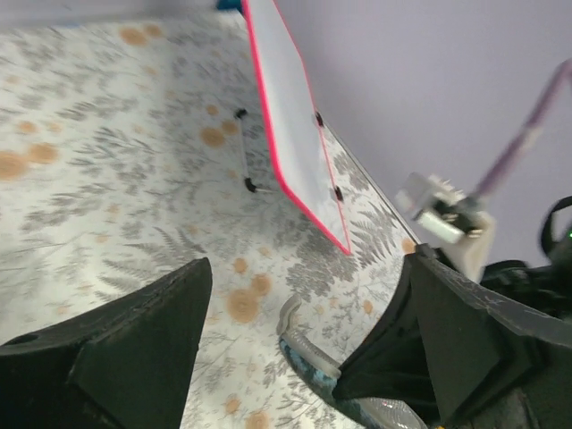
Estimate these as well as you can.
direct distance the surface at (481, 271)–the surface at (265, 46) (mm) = 351
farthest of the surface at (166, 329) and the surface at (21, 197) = surface at (21, 197)
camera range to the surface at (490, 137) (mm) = 642
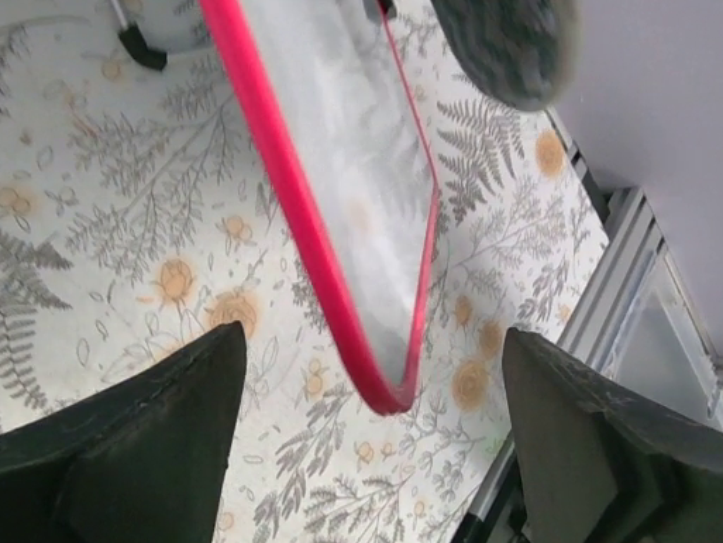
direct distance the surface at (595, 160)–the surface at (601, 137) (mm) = 31
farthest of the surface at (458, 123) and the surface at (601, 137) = surface at (601, 137)
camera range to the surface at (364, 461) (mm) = 392
